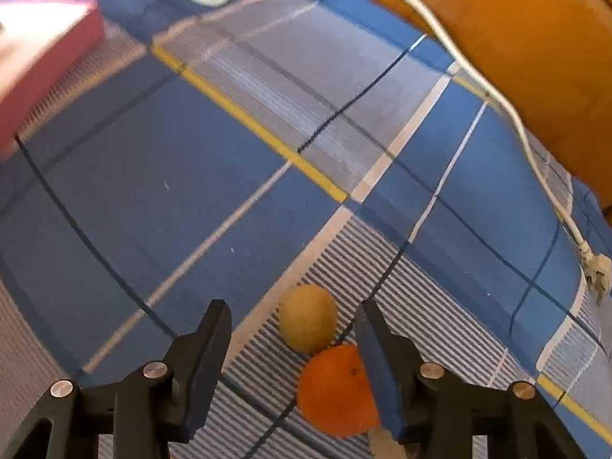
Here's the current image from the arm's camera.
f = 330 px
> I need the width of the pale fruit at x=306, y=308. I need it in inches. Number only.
1.0
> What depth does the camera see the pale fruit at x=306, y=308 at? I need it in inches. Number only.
5.1
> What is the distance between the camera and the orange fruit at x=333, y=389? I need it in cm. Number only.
10.7
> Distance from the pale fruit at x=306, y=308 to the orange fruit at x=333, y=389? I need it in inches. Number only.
1.4
